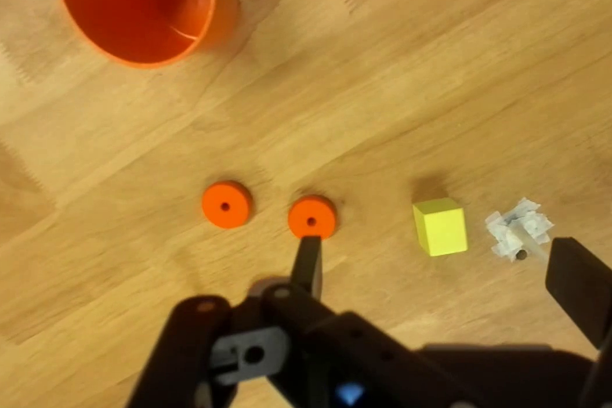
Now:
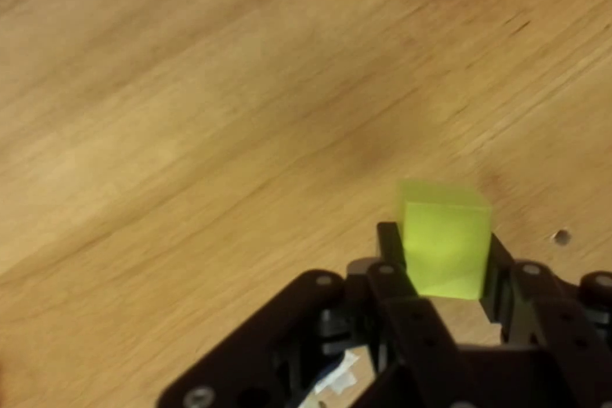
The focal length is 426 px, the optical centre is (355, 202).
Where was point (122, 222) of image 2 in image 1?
[424, 121]
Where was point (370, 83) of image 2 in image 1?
[598, 36]
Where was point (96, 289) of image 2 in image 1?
[402, 161]
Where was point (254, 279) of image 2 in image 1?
[495, 165]
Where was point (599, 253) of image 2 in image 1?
out of view
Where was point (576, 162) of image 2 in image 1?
out of view
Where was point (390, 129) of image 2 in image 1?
[606, 69]
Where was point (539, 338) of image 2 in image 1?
on the gripper
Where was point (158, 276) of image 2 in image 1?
[439, 157]
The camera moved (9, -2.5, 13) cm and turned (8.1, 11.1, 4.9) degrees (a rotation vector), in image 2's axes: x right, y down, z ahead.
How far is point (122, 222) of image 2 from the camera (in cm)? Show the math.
In image 1: (424, 121)
Lens distortion: small
Corrected for the turn = (424, 121) rotated by (-8.1, -11.1, -4.9) degrees = (336, 181)
Shift in x = 336 - 122 = 214 px
Pixels from centre = 336 - 355 = -19 px
Depth = (focal length * move right - pixels from centre * move ahead) / shift = (426 * 9 - (-19) * 13) / 214 = (3834 - (-247)) / 214 = 4081 / 214 = 19.1 cm
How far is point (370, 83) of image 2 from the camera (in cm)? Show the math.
In image 1: (598, 36)
Lens distortion: small
Corrected for the turn = (598, 36) rotated by (-8.1, -11.1, -4.9) degrees = (480, 98)
Shift in x = 480 - 370 = 110 px
Pixels from centre = 480 - 355 = 125 px
Depth = (focal length * move right - pixels from centre * move ahead) / shift = (426 * 9 - 125 * 13) / 110 = (3834 - 1625) / 110 = 2209 / 110 = 20.1 cm
